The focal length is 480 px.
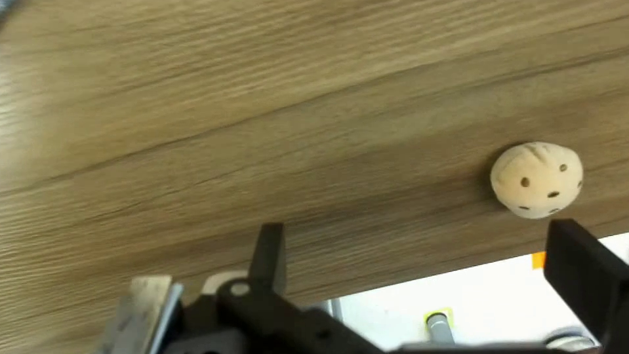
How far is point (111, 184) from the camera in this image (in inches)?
11.95

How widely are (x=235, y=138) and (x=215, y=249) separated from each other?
0.290 ft

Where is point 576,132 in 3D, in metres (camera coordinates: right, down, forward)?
(0.164, -0.028, 0.295)

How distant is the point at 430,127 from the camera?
28.9 centimetres

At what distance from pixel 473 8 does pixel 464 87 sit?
0.144ft

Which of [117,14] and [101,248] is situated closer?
[117,14]

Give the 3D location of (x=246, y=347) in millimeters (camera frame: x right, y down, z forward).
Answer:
(-15, 38, 108)

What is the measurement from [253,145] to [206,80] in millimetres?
47

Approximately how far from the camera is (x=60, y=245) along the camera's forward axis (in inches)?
12.91

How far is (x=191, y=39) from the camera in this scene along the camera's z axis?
0.256 metres

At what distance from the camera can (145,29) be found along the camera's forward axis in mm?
253

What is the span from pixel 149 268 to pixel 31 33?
16.6 centimetres

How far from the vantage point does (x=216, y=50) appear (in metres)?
0.260

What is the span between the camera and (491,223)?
33.4 cm

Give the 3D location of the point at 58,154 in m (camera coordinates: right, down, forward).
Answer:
(-0.149, -0.013, 0.289)

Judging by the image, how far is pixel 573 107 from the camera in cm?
28.6

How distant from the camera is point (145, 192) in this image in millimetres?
308

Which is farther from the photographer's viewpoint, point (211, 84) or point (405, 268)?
point (405, 268)

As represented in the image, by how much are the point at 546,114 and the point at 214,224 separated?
22.1 cm

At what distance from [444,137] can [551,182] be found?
67 millimetres

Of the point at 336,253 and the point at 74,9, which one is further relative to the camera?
the point at 336,253
